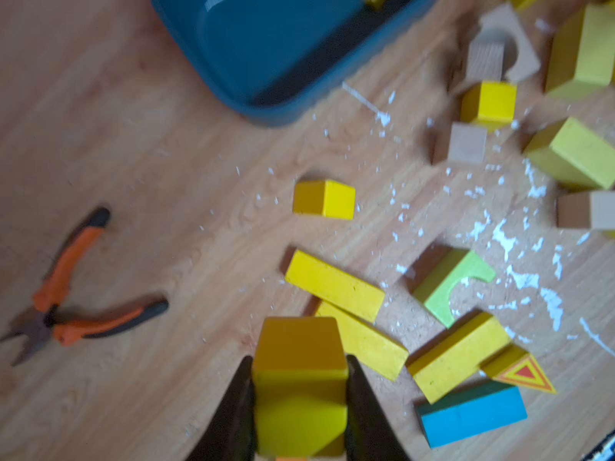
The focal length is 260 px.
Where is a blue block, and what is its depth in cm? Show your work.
Location: (476, 410)
Opposite edges: (423, 426), (521, 396)
Span in pixels = sqrt((521 - 423)**2 + (426 - 396)**2) = 102 px
Actual span ~ 8.9 cm
Distance from the camera = focal length * actual span / span in pixels = 260 * 8.9 / 102 = 22.7 cm
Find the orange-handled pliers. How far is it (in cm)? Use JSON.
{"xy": [42, 327], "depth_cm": 24.5}
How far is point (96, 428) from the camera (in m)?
0.260
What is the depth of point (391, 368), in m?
0.235
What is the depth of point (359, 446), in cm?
6.7
